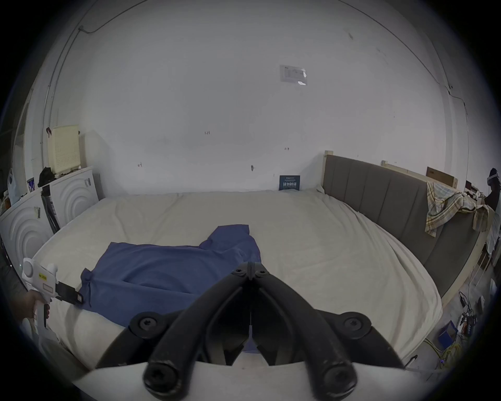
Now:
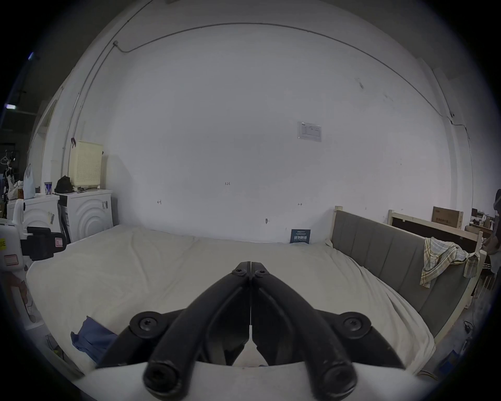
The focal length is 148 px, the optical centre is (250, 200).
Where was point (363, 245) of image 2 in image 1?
[358, 188]
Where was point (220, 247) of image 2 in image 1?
[205, 200]
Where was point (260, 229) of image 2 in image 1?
[246, 178]
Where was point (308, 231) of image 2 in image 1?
[298, 177]
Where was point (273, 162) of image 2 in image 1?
[255, 106]
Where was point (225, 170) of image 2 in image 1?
[203, 119]
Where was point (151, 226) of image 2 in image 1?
[135, 192]
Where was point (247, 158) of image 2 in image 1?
[226, 104]
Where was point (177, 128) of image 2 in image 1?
[150, 87]
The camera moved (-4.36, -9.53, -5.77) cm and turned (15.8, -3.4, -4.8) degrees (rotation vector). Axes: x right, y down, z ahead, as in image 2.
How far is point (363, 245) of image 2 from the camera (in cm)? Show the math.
Match in image 1: (358, 188)
Lens distortion: too large to triangulate
Depth by eye ≈ 69.4 cm
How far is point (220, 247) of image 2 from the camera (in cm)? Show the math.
Match in image 1: (205, 200)
Lens distortion: small
With the camera's turn undone = (205, 200) rotated by (-15.8, 3.4, 4.8) degrees = (211, 238)
Shift in x = 211 − 220 = -9 px, too small to triangulate
Depth by eye ≈ 99.9 cm
